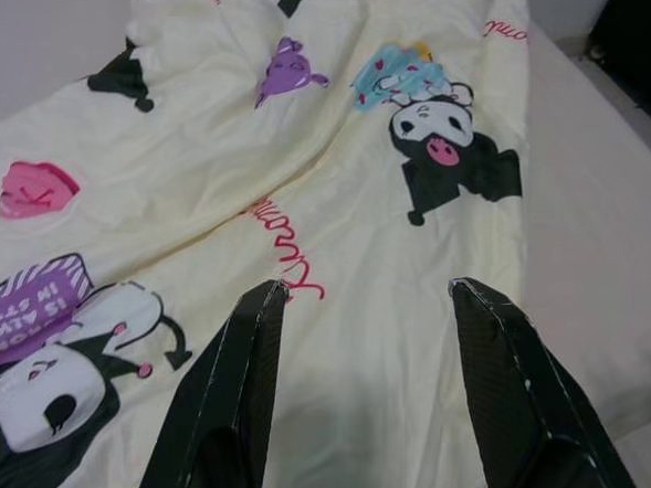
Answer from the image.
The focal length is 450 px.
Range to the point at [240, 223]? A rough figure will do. 41 centimetres, roughly.
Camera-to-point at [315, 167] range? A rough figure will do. It's 46 centimetres away.
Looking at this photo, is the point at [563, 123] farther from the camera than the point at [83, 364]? yes
